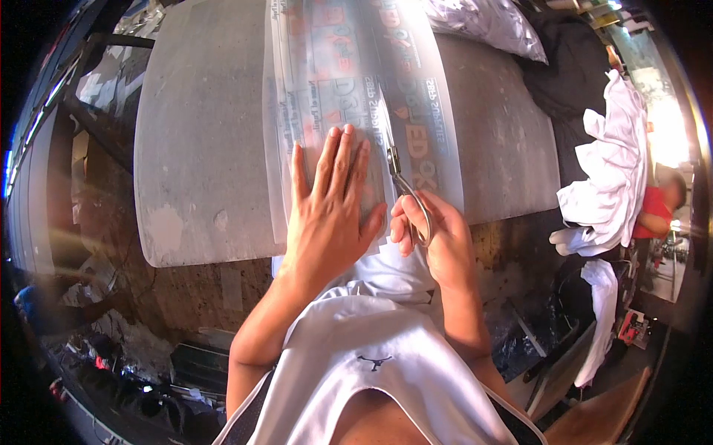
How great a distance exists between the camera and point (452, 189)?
318mm

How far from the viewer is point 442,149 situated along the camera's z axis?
0.314 meters

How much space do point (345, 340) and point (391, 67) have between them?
17.58 inches

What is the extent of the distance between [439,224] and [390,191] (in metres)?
0.082

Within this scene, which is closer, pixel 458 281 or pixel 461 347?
pixel 458 281

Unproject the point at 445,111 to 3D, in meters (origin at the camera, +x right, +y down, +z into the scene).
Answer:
(0.132, -0.159, 0.300)

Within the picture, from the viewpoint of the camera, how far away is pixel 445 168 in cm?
31.6

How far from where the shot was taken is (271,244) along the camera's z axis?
0.953 feet

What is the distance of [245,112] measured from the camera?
0.265 m

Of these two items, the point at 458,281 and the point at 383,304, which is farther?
the point at 383,304

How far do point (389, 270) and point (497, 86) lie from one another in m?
0.450

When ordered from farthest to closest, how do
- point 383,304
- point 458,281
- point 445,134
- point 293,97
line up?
point 383,304 > point 445,134 > point 293,97 > point 458,281

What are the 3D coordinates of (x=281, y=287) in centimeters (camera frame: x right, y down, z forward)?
(-9.3, 8.5, 25.9)

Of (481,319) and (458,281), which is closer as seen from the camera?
(458,281)

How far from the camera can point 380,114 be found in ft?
0.940

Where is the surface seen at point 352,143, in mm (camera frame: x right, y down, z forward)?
(-6, -98, 292)

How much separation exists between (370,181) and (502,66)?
39.6 centimetres

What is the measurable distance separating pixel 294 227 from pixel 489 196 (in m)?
0.307

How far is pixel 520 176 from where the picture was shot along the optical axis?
34.8 centimetres

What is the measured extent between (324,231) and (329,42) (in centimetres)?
27.9

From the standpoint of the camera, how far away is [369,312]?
0.427 m

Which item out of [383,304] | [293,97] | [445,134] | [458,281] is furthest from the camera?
[383,304]

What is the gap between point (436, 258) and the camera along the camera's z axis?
246 mm
